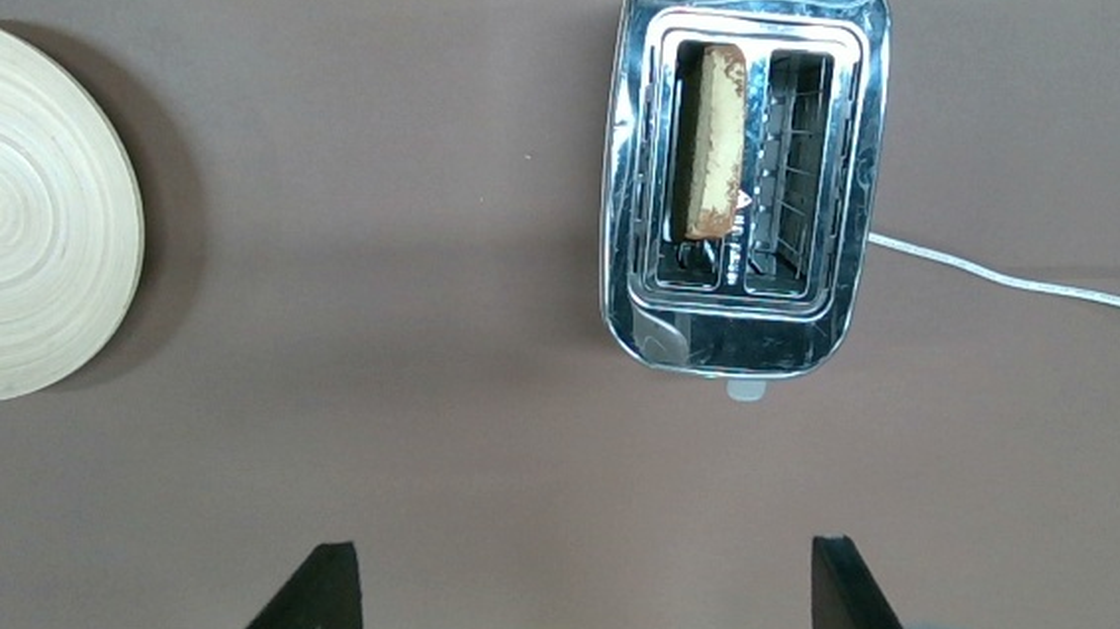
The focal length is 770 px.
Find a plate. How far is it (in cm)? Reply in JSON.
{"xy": [72, 222], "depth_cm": 61.2}
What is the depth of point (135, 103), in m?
0.611
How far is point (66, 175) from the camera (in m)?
0.603
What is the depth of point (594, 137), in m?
0.610
